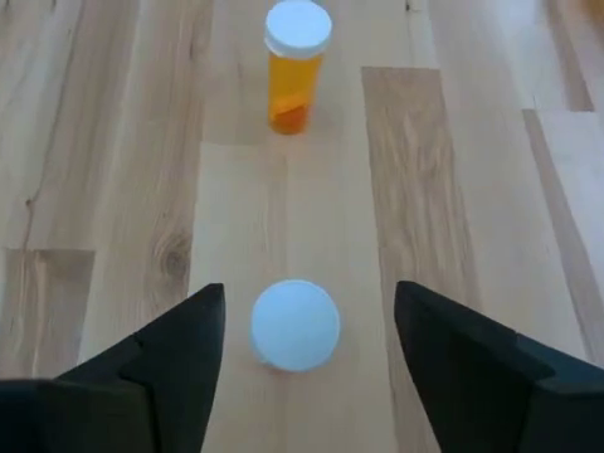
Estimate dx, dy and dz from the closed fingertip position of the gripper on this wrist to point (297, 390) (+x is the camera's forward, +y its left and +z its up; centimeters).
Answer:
(5.9, 0.4, -4.8)

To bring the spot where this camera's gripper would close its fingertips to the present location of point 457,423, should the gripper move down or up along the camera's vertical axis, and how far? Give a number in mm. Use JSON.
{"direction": "down", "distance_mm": 18}

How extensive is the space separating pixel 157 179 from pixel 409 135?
13.4 cm

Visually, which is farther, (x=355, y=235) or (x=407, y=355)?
(x=355, y=235)

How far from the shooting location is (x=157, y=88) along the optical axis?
0.715 feet

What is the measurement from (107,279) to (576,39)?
12.15 inches

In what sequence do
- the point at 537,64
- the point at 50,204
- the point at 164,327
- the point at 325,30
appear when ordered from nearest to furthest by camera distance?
the point at 164,327 → the point at 325,30 → the point at 50,204 → the point at 537,64

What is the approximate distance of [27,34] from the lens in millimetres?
222

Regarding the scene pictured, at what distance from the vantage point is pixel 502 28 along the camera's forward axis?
26.5 centimetres

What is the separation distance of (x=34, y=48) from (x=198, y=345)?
0.23 meters

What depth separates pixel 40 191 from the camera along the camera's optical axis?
187mm

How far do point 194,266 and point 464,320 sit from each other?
0.423ft

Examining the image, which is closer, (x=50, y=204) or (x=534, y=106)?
(x=50, y=204)

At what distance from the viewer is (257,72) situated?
23.0 centimetres

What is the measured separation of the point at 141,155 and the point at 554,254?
0.690 ft

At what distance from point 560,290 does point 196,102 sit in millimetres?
204

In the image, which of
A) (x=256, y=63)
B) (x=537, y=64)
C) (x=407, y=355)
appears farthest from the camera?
(x=537, y=64)

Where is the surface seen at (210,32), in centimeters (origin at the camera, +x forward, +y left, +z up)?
(23.8, 5.4, 11.5)

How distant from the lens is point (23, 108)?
20.3 cm

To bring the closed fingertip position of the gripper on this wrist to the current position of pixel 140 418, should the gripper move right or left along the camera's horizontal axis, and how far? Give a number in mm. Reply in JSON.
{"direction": "left", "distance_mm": 24}

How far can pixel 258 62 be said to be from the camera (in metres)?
0.23

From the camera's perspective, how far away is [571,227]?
0.21m

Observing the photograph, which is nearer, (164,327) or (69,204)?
(164,327)

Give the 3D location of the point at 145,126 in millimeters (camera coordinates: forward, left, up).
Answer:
(208, 82, 52)

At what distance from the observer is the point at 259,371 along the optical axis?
0.556 feet

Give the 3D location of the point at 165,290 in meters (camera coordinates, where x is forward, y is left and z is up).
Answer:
(0.177, 0.061, -0.028)

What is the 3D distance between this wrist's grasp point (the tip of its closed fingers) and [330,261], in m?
0.08
